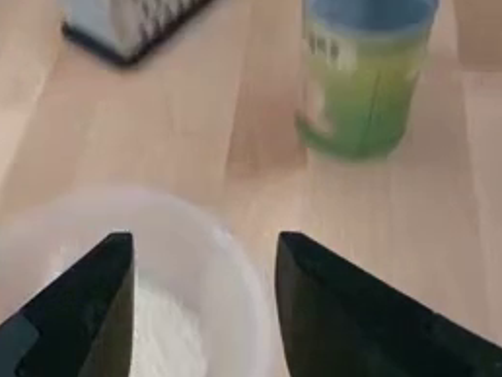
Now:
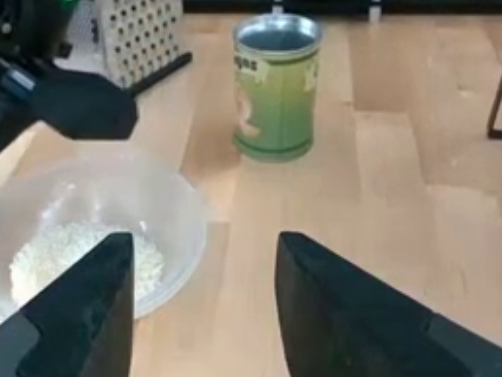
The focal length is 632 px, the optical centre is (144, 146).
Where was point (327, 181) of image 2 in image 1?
[430, 198]
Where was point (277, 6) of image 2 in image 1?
out of view
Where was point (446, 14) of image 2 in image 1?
out of view
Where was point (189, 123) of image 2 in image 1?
[234, 92]
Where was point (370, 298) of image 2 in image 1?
on the gripper
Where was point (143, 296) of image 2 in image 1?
out of view
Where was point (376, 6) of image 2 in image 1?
out of view
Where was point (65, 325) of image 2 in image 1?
on the gripper
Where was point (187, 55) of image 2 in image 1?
out of view
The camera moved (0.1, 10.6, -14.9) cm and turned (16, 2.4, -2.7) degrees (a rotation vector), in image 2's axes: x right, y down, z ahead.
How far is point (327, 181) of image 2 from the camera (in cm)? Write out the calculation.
In image 1: (430, 198)
Lens distortion: small
Corrected for the turn = (430, 198) rotated by (-16, -2.4, 2.7) degrees = (409, 396)
Disparity in y = 396 - 181 = 215 px
Pixels from centre = 396 - 146 = 250 px
Depth = (focal length * move down - pixels from centre * move ahead) / disparity = (632 * 10.6 - 250 * (-14.9)) / 215 = (6699.2 - (-3725)) / 215 = 10424.2 / 215 = 48.5 cm
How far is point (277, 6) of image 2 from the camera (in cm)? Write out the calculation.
In image 1: out of view, so can't triangulate
Depth by eye ≈ 71.7 cm
